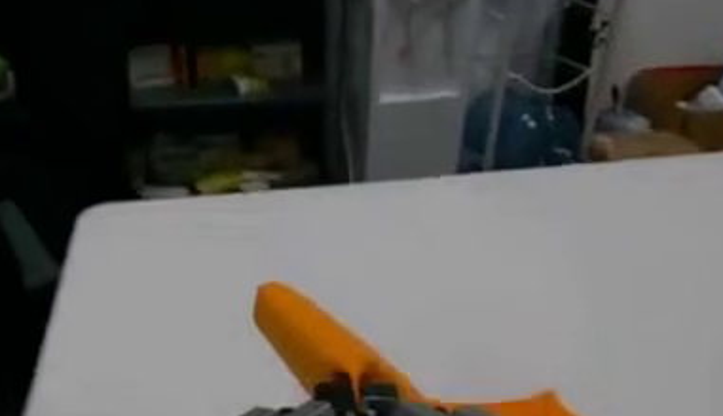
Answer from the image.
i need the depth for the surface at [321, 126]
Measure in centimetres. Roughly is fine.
206 cm
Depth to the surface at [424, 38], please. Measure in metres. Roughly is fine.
1.72 m
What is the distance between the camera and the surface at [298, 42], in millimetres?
1879 mm
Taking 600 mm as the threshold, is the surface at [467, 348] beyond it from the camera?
no
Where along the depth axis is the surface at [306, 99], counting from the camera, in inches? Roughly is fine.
69 in
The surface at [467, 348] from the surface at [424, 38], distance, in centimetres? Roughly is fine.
137 cm
